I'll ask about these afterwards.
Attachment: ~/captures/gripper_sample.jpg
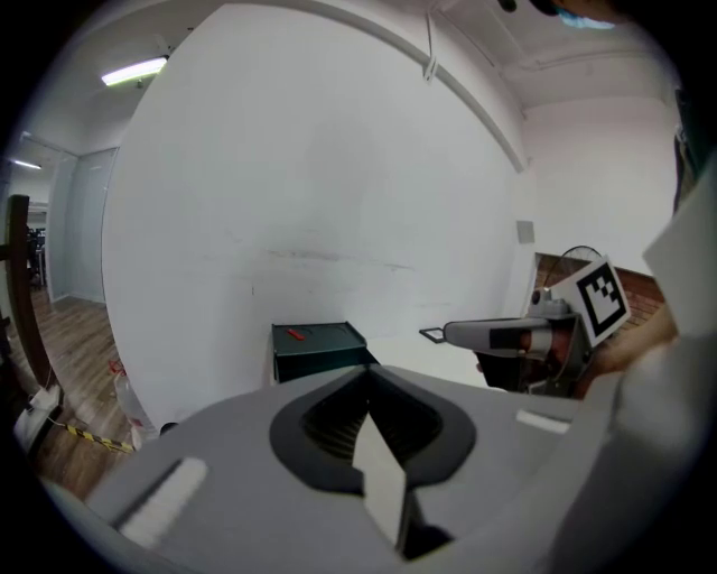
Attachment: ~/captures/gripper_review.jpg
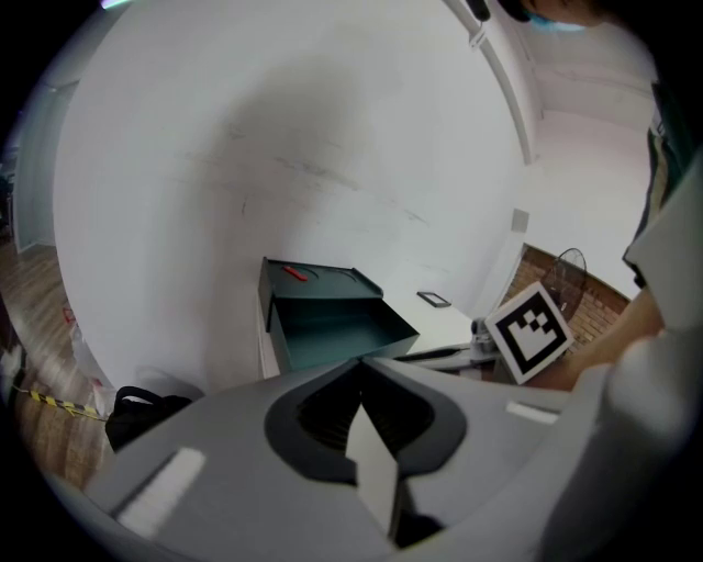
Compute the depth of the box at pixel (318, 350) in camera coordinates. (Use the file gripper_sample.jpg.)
roughly 383 millimeters
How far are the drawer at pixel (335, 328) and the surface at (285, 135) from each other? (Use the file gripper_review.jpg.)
roughly 393 millimeters
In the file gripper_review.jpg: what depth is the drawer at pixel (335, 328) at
roughly 316 millimeters
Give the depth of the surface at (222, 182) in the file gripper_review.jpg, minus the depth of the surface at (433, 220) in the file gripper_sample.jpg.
-394 millimeters
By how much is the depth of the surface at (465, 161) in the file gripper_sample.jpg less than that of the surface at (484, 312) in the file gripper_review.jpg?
739 millimeters
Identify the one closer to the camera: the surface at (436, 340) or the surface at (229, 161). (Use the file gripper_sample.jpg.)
the surface at (229, 161)
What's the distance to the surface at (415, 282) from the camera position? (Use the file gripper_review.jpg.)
roughly 655 millimeters
